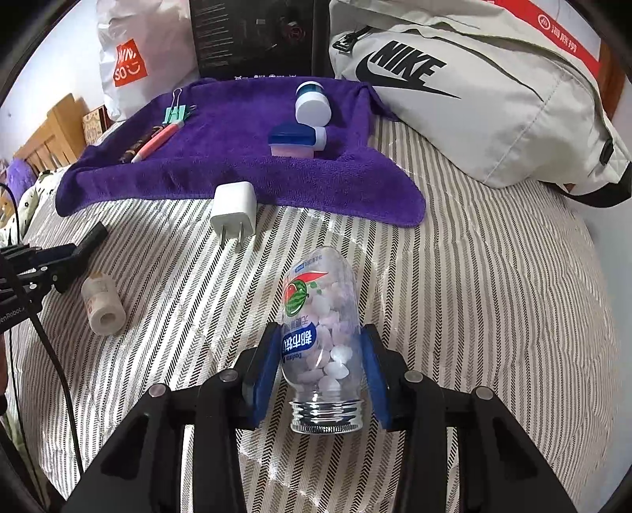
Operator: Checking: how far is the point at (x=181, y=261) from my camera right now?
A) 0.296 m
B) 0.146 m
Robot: B
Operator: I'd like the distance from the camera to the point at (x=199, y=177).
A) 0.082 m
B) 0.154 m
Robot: B
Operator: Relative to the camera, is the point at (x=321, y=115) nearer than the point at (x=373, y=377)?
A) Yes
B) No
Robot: B
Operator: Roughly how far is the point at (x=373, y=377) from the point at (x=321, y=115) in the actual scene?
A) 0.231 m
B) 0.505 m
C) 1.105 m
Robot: A
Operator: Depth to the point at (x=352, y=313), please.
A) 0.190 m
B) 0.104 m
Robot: B
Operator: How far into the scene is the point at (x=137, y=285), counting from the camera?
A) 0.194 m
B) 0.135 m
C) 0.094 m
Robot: B
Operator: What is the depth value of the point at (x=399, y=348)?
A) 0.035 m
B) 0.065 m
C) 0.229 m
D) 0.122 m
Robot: D
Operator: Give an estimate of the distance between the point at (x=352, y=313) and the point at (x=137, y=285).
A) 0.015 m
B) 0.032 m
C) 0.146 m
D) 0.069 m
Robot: C
